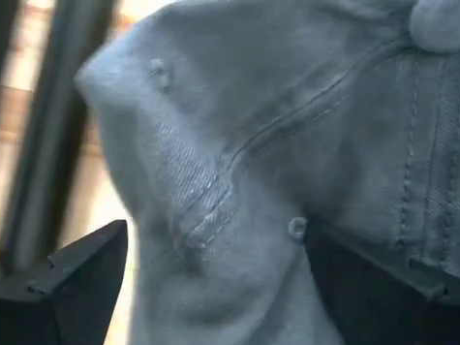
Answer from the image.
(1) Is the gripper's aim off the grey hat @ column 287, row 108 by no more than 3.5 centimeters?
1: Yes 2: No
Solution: 2
